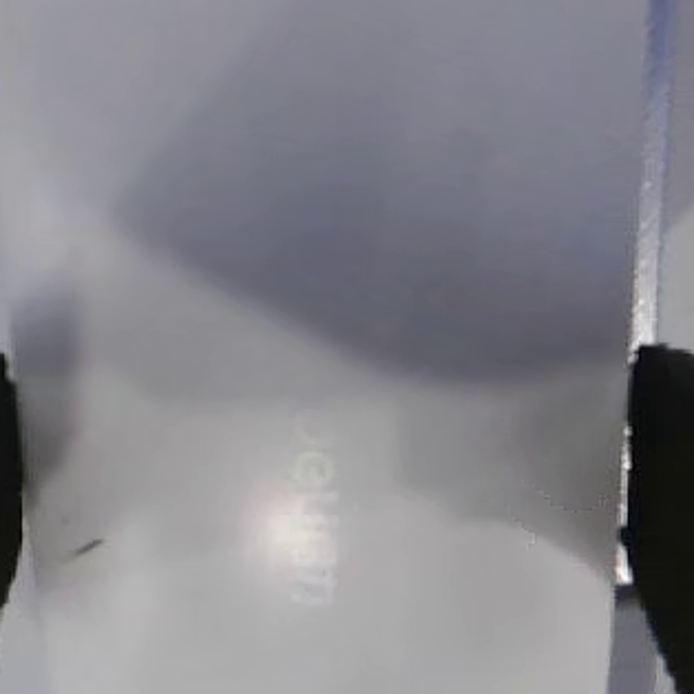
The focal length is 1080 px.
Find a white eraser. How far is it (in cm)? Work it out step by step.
Pixel: (323, 142)
Endpoints: (14, 279), (633, 279)
Span in pixels = 633 - 14 = 619 px
Physical span ~ 6.2 cm
Depth = focal length * physical span / span in pixels = 1080 * 6.2 / 619 = 10.8 cm
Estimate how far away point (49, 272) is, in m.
0.110
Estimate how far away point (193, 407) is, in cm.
11.2
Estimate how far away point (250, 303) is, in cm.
10.9
